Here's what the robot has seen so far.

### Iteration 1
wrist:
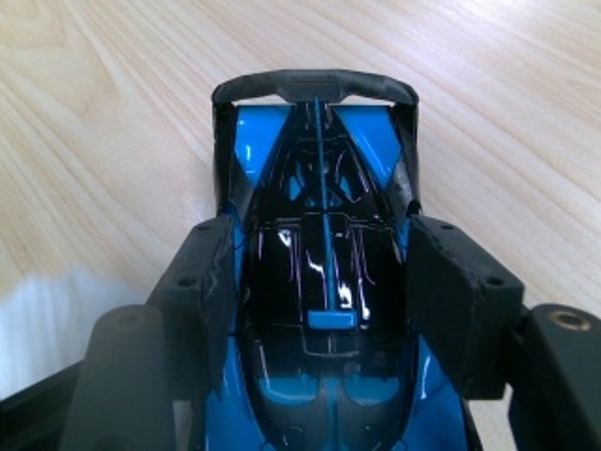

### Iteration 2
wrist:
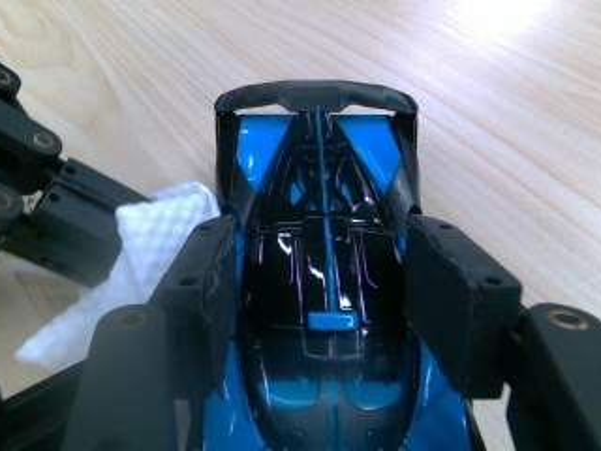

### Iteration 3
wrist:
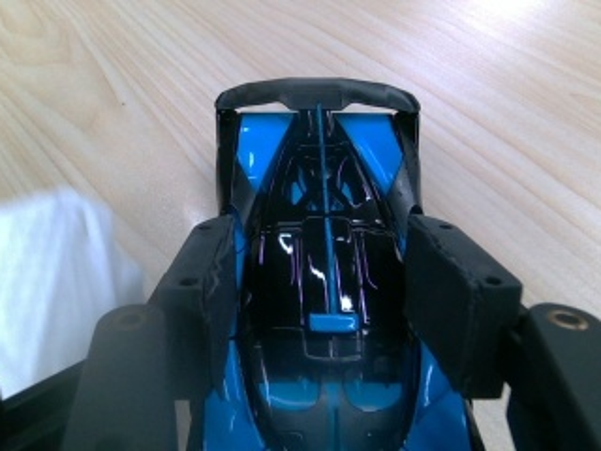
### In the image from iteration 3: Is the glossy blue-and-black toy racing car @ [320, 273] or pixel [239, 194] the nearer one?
glossy blue-and-black toy racing car @ [320, 273]


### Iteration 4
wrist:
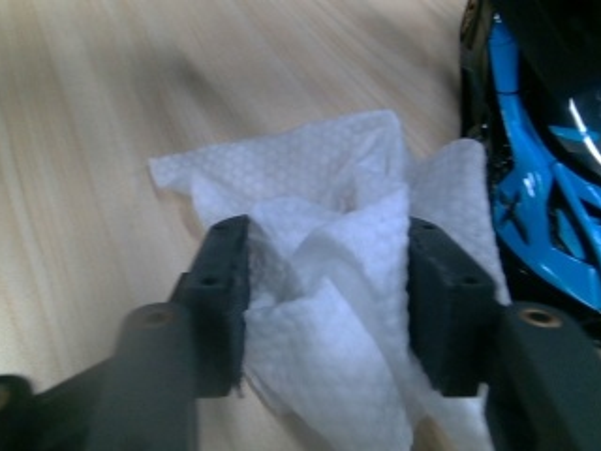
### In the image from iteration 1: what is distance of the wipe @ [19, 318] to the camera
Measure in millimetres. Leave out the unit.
125

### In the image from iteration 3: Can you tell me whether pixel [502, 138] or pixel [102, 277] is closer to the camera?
pixel [102, 277]

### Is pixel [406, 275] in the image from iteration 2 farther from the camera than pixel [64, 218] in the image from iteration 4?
no

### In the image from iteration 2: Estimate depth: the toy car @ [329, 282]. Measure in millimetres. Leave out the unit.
99

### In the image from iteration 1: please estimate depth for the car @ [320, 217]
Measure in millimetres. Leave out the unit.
95

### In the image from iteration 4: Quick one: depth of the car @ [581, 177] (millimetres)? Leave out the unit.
104

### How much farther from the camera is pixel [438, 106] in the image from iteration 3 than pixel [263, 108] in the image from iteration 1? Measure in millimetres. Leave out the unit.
61

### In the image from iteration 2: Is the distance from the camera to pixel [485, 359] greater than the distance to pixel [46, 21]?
no

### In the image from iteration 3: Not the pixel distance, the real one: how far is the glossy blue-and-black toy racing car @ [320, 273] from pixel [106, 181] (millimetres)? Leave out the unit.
103

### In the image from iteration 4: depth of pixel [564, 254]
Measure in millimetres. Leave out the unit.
98

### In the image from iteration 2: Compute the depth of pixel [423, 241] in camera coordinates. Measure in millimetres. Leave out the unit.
83

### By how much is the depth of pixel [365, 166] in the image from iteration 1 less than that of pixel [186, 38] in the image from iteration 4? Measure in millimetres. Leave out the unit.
60

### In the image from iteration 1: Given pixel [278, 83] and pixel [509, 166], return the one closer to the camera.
pixel [278, 83]

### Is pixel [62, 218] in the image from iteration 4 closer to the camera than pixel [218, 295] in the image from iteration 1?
no

